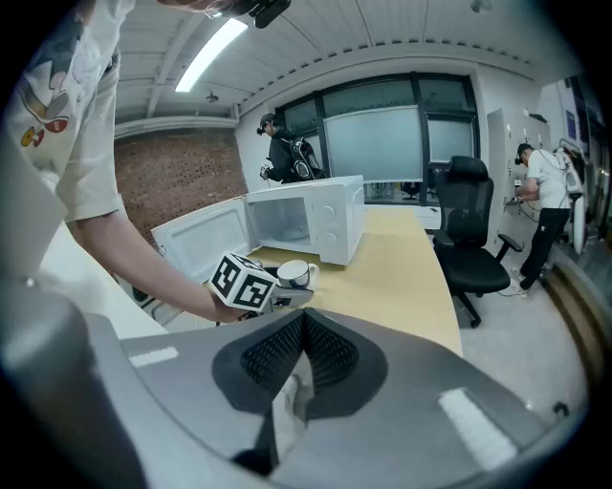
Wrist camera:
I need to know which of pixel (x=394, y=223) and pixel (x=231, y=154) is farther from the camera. Pixel (x=231, y=154)
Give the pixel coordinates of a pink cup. Not in this picture
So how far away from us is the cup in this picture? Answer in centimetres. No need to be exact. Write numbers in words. Thirty-two centimetres
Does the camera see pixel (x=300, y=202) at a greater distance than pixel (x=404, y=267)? Yes
